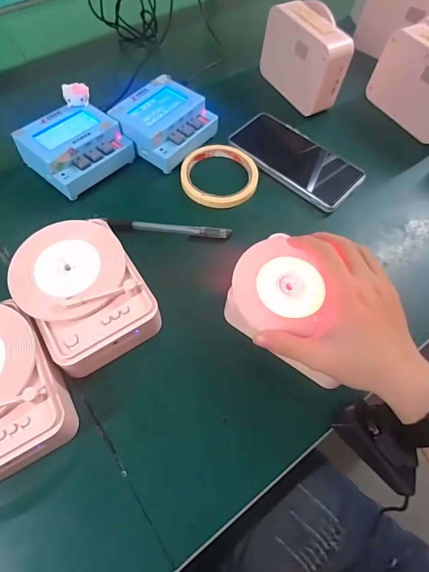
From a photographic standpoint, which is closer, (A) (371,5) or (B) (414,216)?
(B) (414,216)

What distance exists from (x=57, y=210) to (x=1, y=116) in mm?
432

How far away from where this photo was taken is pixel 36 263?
33.2 cm

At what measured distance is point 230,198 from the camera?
1.407 feet

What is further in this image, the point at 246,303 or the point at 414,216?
the point at 414,216

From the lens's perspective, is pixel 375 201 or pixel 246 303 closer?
pixel 246 303

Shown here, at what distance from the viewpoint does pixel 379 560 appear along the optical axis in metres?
0.387

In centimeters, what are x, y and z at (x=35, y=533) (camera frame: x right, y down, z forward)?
(-13.6, 18.6, 28.9)

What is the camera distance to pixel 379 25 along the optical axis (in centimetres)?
54.7

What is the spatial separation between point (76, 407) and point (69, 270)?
11.9cm

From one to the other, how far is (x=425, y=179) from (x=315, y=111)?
0.549 ft

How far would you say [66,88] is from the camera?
0.419 m

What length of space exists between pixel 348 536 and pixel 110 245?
1.232ft

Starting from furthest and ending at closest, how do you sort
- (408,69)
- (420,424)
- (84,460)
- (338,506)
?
(408,69), (338,506), (84,460), (420,424)

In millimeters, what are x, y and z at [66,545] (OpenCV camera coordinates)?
(-111, 193, 288)

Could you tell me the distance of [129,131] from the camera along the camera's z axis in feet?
1.429

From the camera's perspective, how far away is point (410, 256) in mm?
415

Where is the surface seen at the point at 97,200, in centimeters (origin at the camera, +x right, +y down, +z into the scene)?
(-13.9, -10.3, 42.9)

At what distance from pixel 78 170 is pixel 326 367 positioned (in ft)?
1.078

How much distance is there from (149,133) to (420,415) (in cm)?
37.7

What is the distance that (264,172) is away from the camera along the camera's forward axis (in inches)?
17.90

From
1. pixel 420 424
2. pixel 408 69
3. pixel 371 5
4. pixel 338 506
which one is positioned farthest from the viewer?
pixel 371 5

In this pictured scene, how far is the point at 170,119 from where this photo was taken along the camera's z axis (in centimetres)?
43.6
